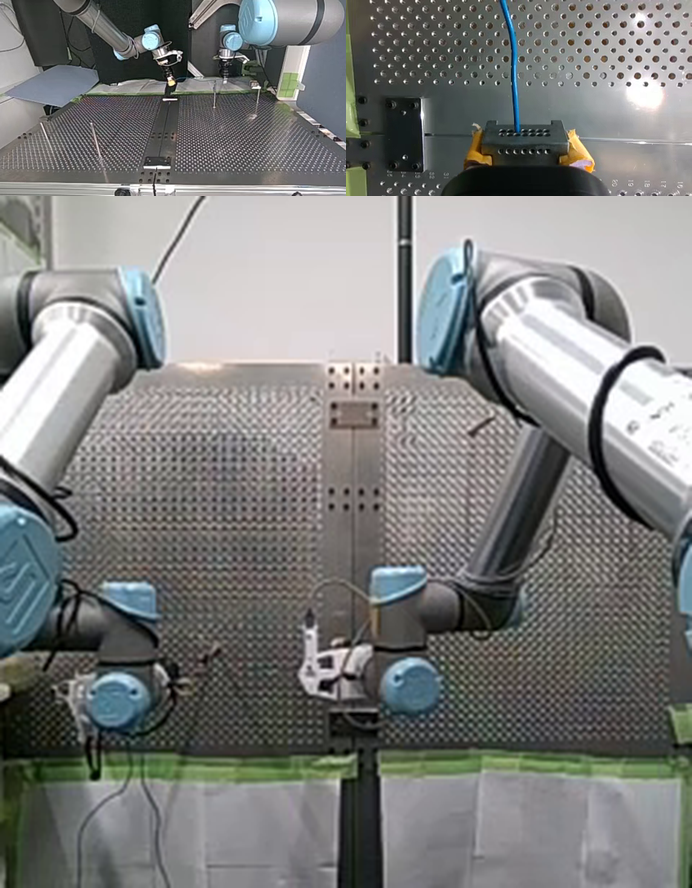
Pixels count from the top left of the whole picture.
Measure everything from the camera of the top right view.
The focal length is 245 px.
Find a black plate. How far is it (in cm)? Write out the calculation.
Pixel: (403, 135)
Edges: (402, 97), (402, 171)
Apparent span = 171 - 97 = 74 px
Real span: about 9.8 cm
Distance from the camera = focal length * real span / apparent span = 245 * 9.8 / 74 = 32.4 cm
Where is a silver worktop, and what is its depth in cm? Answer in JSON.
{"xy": [611, 49], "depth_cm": 29.7}
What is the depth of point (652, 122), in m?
0.30
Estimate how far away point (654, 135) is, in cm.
30.3
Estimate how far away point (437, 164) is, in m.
0.33
